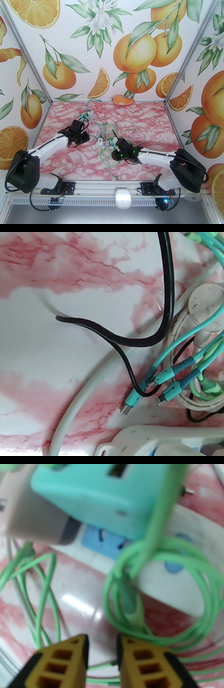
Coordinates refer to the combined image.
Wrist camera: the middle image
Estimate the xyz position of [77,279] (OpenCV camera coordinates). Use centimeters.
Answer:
(-2.0, -3.9, 14.8)

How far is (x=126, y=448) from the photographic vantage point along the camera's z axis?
158mm

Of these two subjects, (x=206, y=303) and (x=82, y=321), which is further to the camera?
(x=206, y=303)

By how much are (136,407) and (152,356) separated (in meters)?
0.039

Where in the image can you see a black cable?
(166, 280)

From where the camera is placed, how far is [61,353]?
14.8cm

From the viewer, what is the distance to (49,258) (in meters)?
0.138

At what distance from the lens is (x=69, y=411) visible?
15.4 centimetres

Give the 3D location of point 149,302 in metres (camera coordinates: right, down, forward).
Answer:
(0.028, -0.030, 0.179)

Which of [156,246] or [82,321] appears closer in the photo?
[82,321]

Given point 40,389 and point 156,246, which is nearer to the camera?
point 40,389

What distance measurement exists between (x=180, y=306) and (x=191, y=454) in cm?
10.9

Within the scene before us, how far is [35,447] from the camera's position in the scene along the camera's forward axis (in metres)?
0.144

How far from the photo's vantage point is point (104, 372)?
0.164 meters

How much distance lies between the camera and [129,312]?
17.0 cm

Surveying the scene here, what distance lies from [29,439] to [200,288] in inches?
6.56

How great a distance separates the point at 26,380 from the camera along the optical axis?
0.138 meters

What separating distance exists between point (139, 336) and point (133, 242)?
0.218ft
